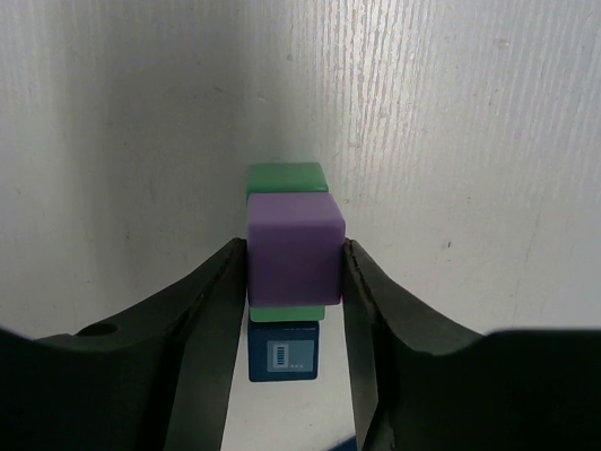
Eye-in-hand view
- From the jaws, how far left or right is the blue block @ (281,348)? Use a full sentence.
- The lateral offset of the blue block @ (281,348) from the gripper fingertips is 0.007 meters left.
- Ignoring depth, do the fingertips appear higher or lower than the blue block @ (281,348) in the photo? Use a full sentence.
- In the photo, the fingertips appear higher than the blue block @ (281,348).
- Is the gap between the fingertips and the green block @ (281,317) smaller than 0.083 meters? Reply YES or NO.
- YES
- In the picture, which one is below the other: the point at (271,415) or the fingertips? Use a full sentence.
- In the picture, the point at (271,415) is below the fingertips.
